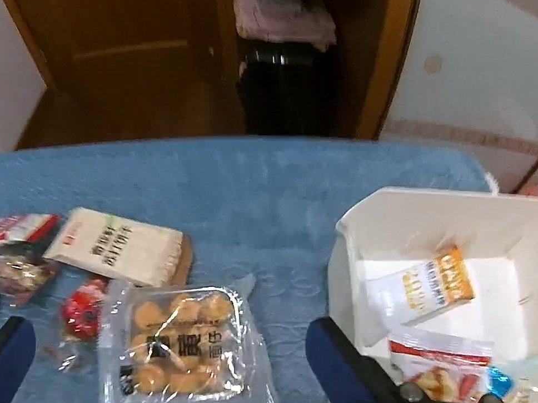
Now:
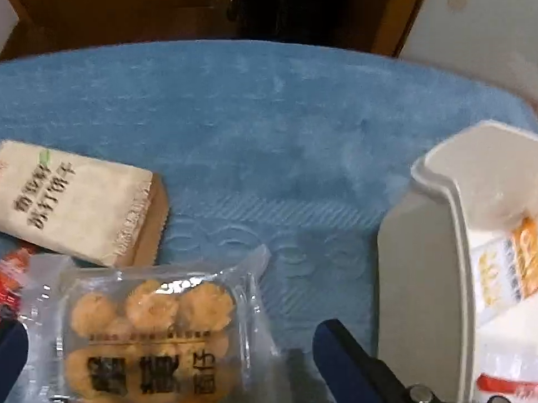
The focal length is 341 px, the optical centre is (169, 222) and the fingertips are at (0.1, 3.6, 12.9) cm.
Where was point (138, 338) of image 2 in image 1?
[177, 325]
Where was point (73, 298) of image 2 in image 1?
[136, 305]
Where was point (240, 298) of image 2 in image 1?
[235, 301]
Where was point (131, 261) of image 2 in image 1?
[171, 284]
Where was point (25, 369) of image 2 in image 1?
[103, 349]
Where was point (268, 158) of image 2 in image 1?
[256, 222]
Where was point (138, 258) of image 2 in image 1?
[175, 283]
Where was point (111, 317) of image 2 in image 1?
[160, 314]
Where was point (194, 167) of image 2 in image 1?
[209, 229]
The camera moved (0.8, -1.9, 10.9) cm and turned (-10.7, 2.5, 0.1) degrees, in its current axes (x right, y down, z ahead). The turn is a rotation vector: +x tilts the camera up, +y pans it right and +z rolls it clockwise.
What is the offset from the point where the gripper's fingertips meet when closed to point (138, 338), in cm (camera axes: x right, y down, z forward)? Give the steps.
Match in image 1: (177, 325)
Lens distortion: small
Without the rotation = (177, 325) rotated by (10.7, -2.5, -0.1) degrees = (162, 258)
Disparity in y = 258 - 338 = -80 px
Pixels from centre = 258 - 222 = 36 px
Depth = (focal length · move down - pixels from centre · move ahead) / disparity = (341 · (-1.9) - 36 · 10.9) / (-80) = (-647.9 - 392.4) / (-80) = -1040.3 / (-80) = 13.0 cm
Right of the camera ≈ -1.2 cm
Down from the camera ≈ 4.6 cm
Offset = (right, down, depth) - fingertips = (-1.2, 4.6, 13.0) - (0.1, 3.6, 12.9) = (-1.3, 1.0, 0.1) cm
Between the fingers? yes
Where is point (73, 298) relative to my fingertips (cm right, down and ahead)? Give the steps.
Match in image 1: (136, 305)
Lens distortion: small
Without the rotation = (136, 305) rotated by (10.7, -2.5, -0.1) degrees = (122, 240)
Disparity in y = 240 - 298 = -58 px
Pixels from centre = 240 - 222 = 18 px
Depth = (focal length · move down - pixels from centre · move ahead) / disparity = (341 · (-1.9) - 18 · 10.9) / (-58) = (-647.9 - 196.2) / (-58) = -844.1 / (-58) = 14.6 cm
Right of the camera ≈ -4.3 cm
Down from the camera ≈ 3.4 cm
Offset = (right, down, depth) - fingertips = (-4.3, 3.4, 14.6) - (0.1, 3.6, 12.9) = (-4.4, -0.2, 1.7) cm
Between the fingers? no
